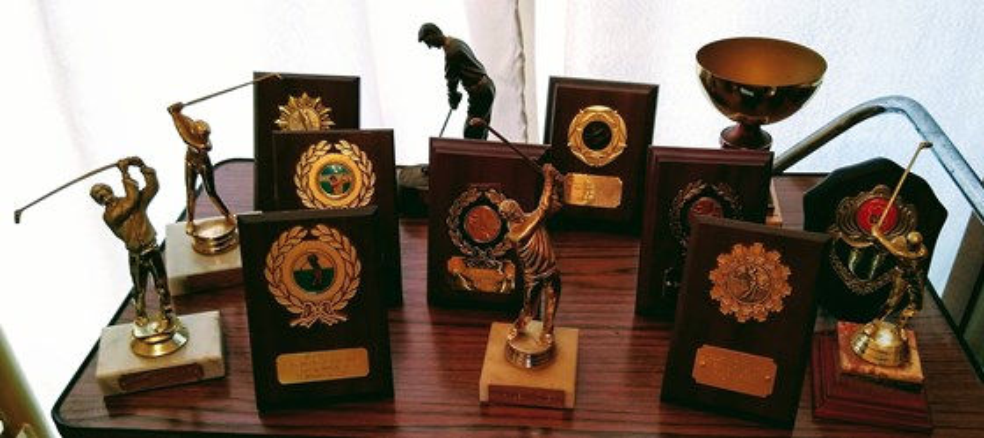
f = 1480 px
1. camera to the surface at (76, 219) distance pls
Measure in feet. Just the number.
5.8
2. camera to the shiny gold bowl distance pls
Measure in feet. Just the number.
4.2
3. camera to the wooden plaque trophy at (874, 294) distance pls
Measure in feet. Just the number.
4.2
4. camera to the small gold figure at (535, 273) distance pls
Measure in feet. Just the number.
3.9
